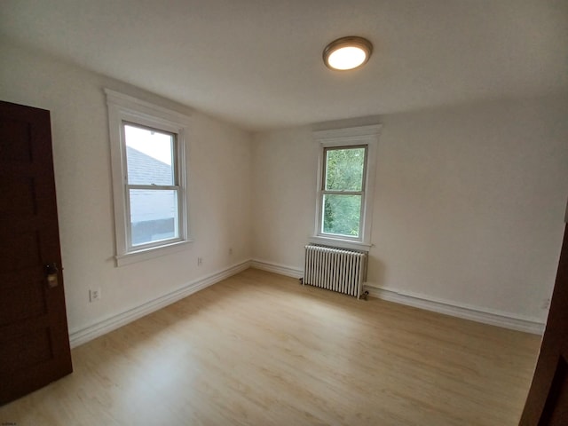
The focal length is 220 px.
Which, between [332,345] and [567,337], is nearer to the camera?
[567,337]

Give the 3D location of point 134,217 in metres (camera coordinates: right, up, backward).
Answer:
(-1.61, -0.05, -2.41)

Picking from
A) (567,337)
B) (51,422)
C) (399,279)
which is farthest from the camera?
(399,279)

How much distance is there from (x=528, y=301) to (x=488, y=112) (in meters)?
2.02

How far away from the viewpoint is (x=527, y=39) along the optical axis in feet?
4.57

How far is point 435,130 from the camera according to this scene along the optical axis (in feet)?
8.50

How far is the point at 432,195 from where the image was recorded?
2658 millimetres

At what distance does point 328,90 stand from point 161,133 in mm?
1941

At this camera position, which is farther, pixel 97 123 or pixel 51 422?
pixel 97 123

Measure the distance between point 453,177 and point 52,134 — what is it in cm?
385

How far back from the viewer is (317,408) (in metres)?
1.49

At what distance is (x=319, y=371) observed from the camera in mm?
1798

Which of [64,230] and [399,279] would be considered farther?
[399,279]

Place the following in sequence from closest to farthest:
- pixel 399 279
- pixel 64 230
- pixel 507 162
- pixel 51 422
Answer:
pixel 51 422, pixel 64 230, pixel 507 162, pixel 399 279

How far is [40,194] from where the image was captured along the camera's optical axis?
1555 millimetres

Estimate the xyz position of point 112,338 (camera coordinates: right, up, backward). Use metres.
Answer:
(-1.62, -1.18, -2.11)

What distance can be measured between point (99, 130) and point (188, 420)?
94.8 inches

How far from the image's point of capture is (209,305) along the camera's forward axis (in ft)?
9.00

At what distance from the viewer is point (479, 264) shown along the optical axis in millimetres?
2502

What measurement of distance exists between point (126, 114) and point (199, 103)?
760 mm

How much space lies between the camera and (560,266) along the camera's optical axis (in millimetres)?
692

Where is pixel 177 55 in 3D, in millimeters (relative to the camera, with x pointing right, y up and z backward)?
(-796, 1182, -1678)

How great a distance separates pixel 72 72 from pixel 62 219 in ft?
4.03
